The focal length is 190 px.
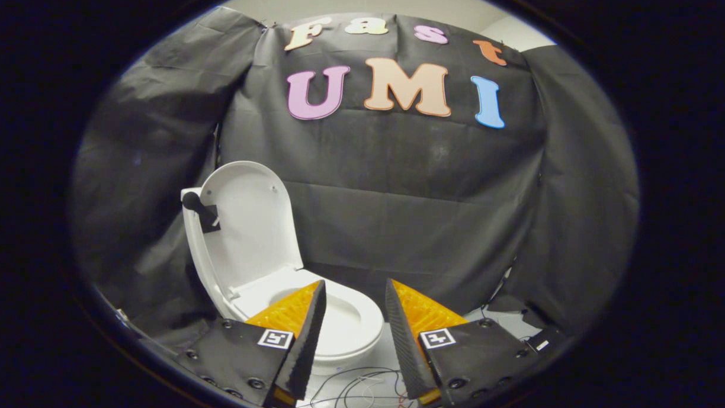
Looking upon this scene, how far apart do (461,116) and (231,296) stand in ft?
3.371

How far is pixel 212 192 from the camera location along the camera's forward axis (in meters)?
0.374

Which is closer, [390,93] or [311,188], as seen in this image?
[390,93]

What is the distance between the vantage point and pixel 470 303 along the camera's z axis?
29.25 inches

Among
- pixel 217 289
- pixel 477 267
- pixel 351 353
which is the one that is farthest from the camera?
pixel 477 267

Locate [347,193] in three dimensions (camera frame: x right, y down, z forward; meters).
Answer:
(-0.057, -0.046, 0.762)

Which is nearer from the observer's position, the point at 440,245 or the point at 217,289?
the point at 217,289

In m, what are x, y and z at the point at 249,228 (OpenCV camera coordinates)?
(-0.335, 0.082, 0.499)

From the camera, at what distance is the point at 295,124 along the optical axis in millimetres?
722

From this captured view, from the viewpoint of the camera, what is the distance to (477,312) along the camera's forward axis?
728 mm

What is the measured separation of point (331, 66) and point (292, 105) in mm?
264

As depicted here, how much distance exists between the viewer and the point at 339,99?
0.662 m

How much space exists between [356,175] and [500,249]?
0.744m

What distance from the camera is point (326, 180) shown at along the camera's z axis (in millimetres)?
760

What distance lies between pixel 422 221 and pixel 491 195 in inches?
13.21

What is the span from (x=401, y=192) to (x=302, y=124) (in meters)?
0.518

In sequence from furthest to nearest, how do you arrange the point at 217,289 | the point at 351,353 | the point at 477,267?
the point at 477,267
the point at 217,289
the point at 351,353

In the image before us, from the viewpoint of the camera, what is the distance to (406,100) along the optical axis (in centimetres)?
62.0

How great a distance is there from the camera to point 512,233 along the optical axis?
68.2 centimetres

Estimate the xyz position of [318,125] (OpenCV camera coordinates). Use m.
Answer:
(-0.174, -0.366, 0.711)

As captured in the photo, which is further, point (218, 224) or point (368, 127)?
point (368, 127)

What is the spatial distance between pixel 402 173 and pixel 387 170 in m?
0.058

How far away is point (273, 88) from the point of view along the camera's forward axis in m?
0.682
